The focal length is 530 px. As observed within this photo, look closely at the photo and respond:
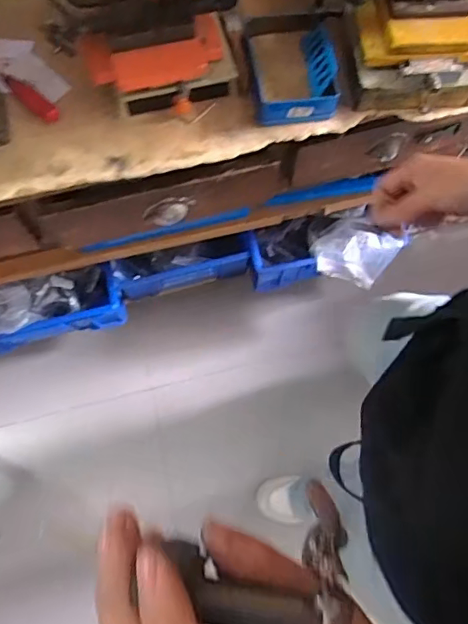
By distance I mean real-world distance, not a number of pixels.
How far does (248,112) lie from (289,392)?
2.604 feet

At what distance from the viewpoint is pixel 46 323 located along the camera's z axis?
1.08 meters

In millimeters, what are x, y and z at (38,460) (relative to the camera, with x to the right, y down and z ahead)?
(-448, 332, 1266)

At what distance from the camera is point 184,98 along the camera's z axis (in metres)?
0.64

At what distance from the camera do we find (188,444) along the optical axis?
1.27 m

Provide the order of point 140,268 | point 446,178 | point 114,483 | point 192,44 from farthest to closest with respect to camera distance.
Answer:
point 114,483 > point 140,268 > point 192,44 > point 446,178

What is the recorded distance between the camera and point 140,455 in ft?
4.14

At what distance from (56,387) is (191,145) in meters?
0.83

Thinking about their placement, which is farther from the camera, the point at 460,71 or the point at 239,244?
the point at 239,244

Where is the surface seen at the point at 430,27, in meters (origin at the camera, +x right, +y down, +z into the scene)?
(0.239, -0.347, 0.602)

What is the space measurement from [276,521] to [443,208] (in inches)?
37.51

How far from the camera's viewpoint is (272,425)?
4.232 ft

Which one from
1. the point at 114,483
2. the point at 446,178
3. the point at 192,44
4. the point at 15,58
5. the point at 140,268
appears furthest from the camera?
the point at 114,483

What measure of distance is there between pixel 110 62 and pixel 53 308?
649 mm

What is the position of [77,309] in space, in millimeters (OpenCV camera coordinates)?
(-337, -10, 1151)

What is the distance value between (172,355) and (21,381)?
1.199 ft

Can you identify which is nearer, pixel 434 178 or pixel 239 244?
pixel 434 178

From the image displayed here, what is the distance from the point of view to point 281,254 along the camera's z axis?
1.20 m

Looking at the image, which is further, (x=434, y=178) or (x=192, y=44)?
(x=192, y=44)

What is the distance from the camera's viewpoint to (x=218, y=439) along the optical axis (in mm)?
1281

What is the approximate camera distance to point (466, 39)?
0.61 metres

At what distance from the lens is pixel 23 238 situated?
760 mm

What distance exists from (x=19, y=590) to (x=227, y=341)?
0.69 meters
